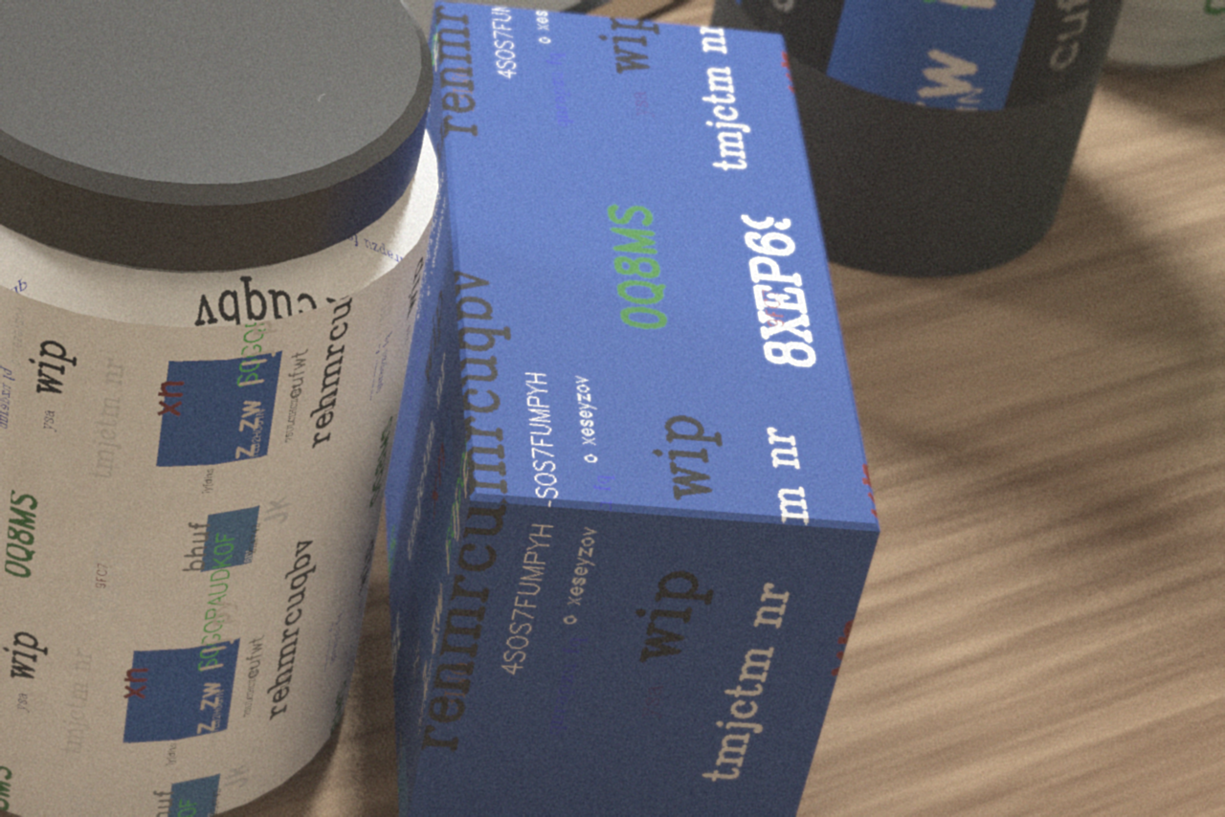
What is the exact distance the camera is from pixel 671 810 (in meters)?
0.552

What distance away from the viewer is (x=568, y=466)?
0.515 meters

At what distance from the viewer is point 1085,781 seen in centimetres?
59.3

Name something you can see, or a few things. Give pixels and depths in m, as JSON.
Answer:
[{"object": "box", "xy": [619, 431], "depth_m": 0.523}]

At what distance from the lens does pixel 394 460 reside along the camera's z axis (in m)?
0.605

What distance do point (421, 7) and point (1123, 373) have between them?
6.11 inches

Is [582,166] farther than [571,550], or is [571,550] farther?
[582,166]

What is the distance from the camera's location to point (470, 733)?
537mm

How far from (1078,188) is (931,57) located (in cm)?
7.7

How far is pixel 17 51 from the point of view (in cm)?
48.5

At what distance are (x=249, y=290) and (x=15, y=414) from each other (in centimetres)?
3.8

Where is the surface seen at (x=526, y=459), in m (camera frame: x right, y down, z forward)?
(-0.012, 0.007, 0.514)

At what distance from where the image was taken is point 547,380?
20.81 inches

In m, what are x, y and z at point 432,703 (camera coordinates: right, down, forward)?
(-0.027, 0.044, 0.533)

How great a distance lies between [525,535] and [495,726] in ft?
0.127

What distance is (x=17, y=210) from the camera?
474 millimetres

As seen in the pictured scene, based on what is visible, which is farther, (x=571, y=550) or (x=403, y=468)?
(x=403, y=468)
